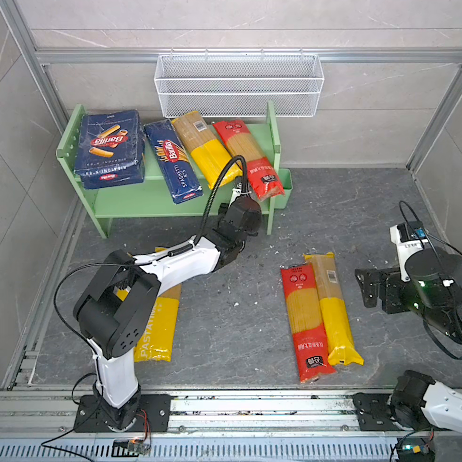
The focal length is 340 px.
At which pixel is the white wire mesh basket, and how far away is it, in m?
(182, 91), 0.952 m
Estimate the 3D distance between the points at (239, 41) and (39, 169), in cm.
66.9
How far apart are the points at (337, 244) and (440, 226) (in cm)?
38.1
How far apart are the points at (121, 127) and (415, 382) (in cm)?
84.7
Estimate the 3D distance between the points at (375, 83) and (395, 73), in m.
0.056
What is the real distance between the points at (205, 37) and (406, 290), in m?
0.758
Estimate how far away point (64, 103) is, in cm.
106.2
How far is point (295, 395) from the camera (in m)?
0.785
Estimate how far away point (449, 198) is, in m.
1.095
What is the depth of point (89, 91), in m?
1.027
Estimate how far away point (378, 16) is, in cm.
87.2
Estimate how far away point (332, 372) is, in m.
0.776
